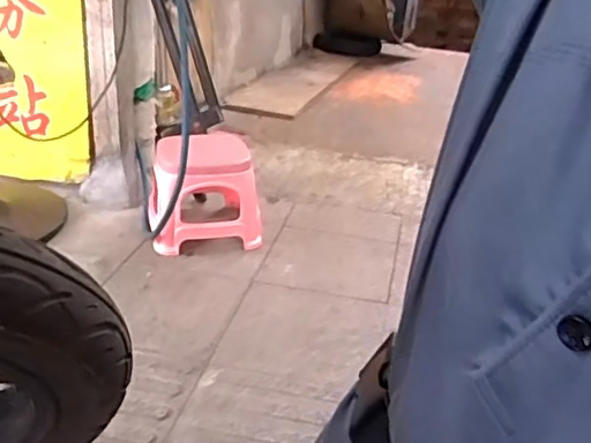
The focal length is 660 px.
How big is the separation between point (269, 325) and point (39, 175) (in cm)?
83.3

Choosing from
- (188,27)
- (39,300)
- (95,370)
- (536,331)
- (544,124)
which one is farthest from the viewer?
(188,27)

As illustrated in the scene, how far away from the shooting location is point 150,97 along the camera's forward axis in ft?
5.990

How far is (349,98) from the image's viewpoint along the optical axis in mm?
2651

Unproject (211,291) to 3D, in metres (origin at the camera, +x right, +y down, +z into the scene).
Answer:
(-0.175, 0.146, 1.374)

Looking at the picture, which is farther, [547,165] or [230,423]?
[230,423]

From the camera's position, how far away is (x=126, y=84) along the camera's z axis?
1.735m

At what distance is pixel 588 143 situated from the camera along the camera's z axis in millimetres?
203

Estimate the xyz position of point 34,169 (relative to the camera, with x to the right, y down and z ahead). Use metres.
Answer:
(-0.686, -0.138, 1.719)

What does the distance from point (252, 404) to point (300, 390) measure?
0.288 ft

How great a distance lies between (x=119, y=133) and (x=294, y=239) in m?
0.553

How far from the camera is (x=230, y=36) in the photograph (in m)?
2.564

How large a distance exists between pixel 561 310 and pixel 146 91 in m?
1.735

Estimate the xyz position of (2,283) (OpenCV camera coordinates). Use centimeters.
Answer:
(-18.9, 4.0, 42.3)

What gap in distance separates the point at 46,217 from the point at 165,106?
21.19 inches

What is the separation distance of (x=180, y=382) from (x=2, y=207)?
28.25 inches

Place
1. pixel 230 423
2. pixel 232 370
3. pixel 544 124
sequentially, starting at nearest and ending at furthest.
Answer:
pixel 544 124 → pixel 230 423 → pixel 232 370

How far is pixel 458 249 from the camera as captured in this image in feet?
0.835

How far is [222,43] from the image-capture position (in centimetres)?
250.8

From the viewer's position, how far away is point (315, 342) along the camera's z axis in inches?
48.51

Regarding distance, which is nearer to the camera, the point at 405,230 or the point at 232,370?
the point at 232,370

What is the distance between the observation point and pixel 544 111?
22.7cm

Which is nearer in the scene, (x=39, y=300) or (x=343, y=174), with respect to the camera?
(x=39, y=300)
